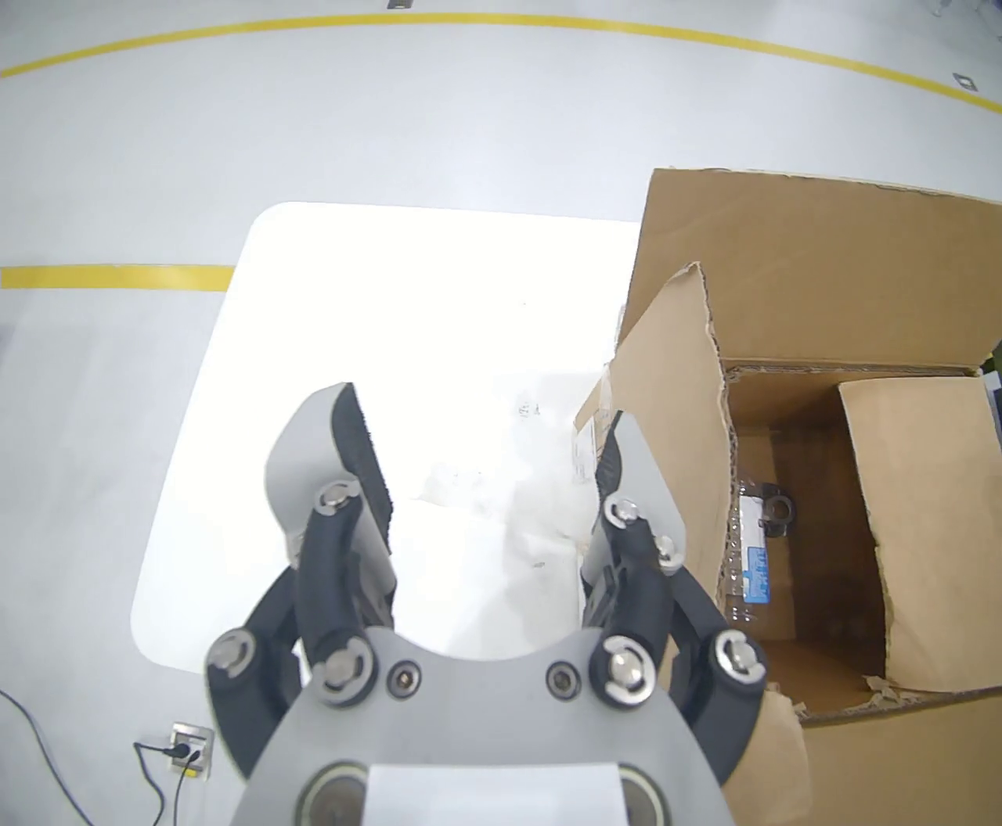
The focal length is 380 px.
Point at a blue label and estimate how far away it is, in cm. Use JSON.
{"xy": [756, 577], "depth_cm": 31.7}
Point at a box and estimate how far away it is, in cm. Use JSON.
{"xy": [809, 331], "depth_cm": 25.5}
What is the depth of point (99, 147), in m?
1.37
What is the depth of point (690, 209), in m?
0.21
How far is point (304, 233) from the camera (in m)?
0.51
